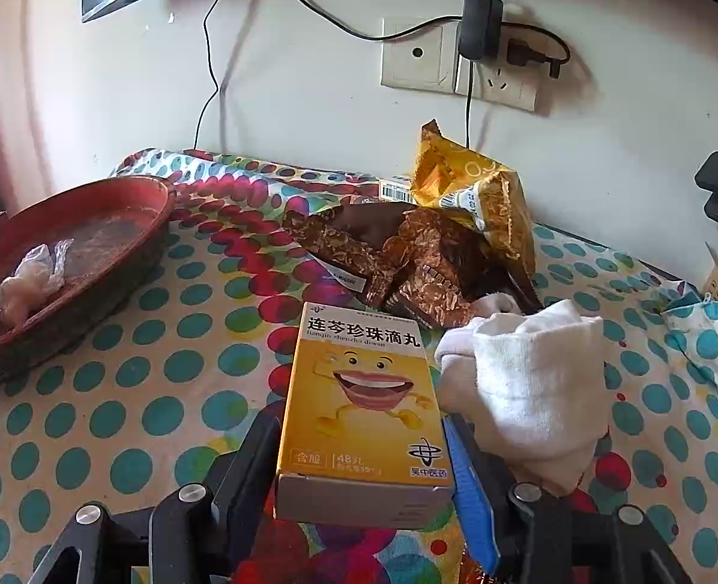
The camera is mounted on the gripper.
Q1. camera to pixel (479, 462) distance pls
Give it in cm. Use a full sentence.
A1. Along the camera's viewing axis, pixel (479, 462) is 8.5 cm out.

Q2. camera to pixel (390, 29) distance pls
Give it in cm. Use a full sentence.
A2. Along the camera's viewing axis, pixel (390, 29) is 32.5 cm out.

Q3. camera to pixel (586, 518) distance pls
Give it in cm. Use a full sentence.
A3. Along the camera's viewing axis, pixel (586, 518) is 6.4 cm out.

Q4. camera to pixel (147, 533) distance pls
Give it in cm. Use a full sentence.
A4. Along the camera's viewing axis, pixel (147, 533) is 6.0 cm out.

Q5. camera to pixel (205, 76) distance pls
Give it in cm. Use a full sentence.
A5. Along the camera's viewing axis, pixel (205, 76) is 45.7 cm out.

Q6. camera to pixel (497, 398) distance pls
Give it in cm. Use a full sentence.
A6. Along the camera's viewing axis, pixel (497, 398) is 11.7 cm out.

